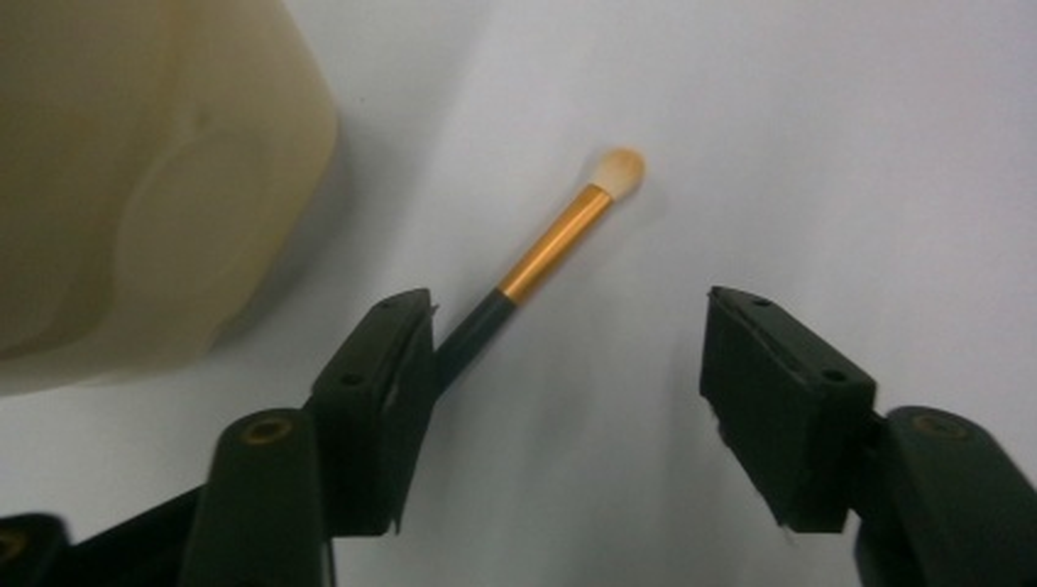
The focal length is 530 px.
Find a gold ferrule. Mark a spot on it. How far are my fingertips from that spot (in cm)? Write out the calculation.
Where the fingertips would meet: pixel (564, 328), depth ≈ 11.4 cm
Gold ferrule: pixel (593, 201), depth ≈ 13.0 cm
Ahead = object depth − fingertip depth = 13.0 − 11.4 = 1.6 cm
Right of the fingertips ≈ 0.8 cm
Down from the fingertips ≈ -3.0 cm
Total distance = √(ahead² + right² + down²) = √(1.6² + 0.8² + (-3.0)²) = 3.5 cm
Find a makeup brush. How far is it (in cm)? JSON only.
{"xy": [617, 177], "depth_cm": 13.2}
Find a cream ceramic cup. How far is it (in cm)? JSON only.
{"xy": [167, 108], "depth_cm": 7.2}
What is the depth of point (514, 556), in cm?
12.6
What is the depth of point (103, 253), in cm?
7.3
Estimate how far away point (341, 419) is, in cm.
6.6
